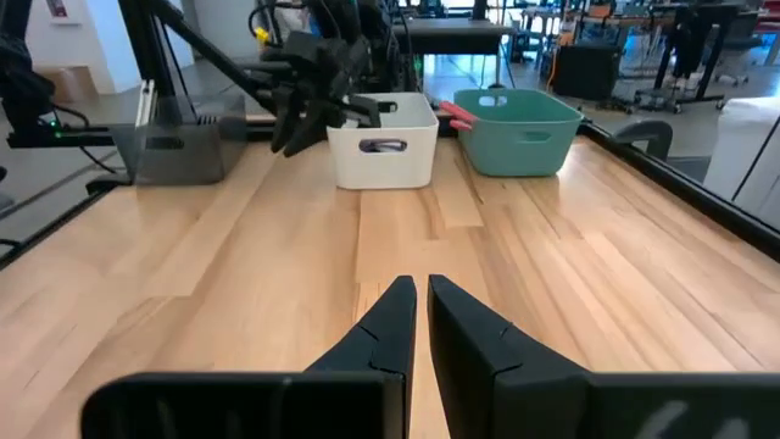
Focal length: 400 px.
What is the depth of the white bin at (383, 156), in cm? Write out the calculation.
Actual size ≈ 12.8 cm
Opposite edges: (329, 140), (435, 140)
Apparent size = 435 - 329 = 106 px
Depth = focal length × actual size / apparent size = 400 × 12.8 / 106 = 48.3 cm
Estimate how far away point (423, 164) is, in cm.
49.2
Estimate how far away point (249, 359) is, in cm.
27.2
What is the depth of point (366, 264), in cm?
36.8
